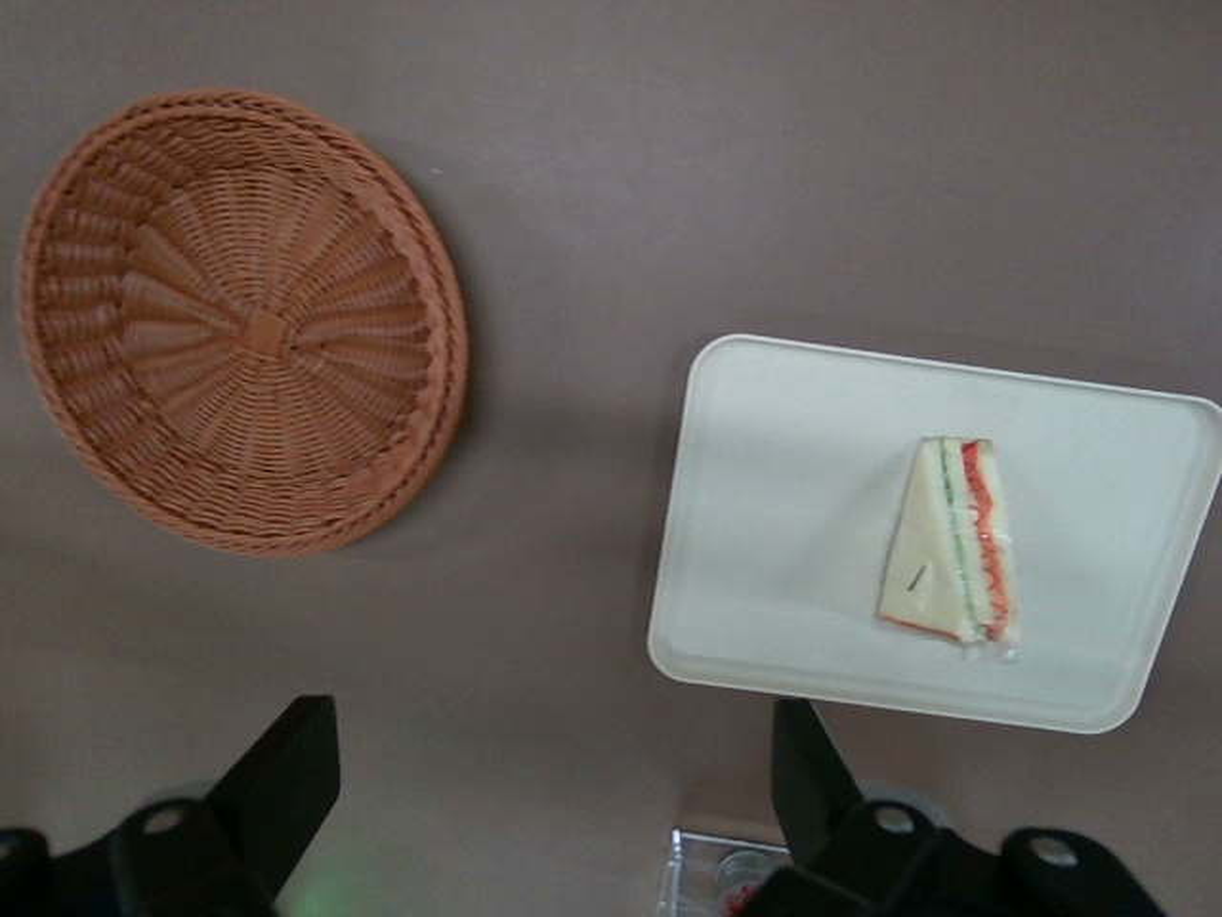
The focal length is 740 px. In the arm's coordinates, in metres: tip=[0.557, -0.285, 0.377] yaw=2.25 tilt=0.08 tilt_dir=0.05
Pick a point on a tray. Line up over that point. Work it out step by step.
Tray: pixel (764, 518)
Going straight down, the gripper lands at: (620, 421)
Gap right in the image ≈ 0.106 m
Gap up in the image ≈ -0.073 m
Image right, in the arm's axes = (cos(yaw), sin(yaw)) = (cos(2.25), sin(2.25)) = (-0.628, 0.778)
Image up, in the arm's axes = (-sin(yaw), cos(yaw)) = (-0.778, -0.628)
Move = gap right × image right + gap up × image up = 0.106 × (-0.628, 0.778) + (-0.073) × (-0.778, -0.628) = (-0.010, 0.128) m
Target = tip + move = (0.557, -0.285) + (-0.010, 0.128) = (0.547, -0.157) m
Length of the move = √((-0.010)² + 0.128²) = 0.128 m
Lined up to begin with (within 0.02 m)? 0.128 ≥ 0.02, so no
